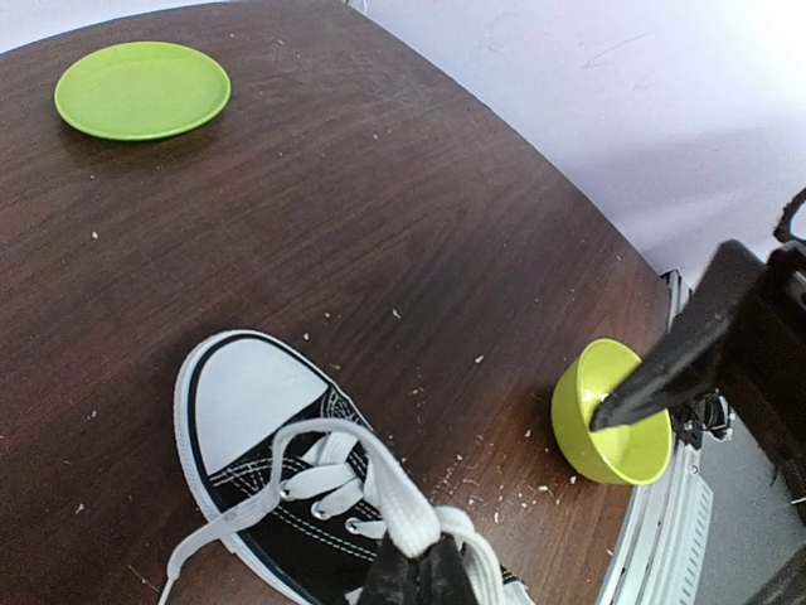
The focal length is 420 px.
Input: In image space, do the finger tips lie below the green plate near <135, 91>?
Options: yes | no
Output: yes
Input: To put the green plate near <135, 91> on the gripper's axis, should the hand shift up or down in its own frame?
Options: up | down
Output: up
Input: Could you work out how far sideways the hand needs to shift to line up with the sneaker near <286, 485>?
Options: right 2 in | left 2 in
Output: left 2 in
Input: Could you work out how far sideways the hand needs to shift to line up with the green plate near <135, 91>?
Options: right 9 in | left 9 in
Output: left 9 in
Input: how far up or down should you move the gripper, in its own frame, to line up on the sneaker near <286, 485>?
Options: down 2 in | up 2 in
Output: down 2 in
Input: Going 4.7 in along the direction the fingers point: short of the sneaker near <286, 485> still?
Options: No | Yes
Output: No
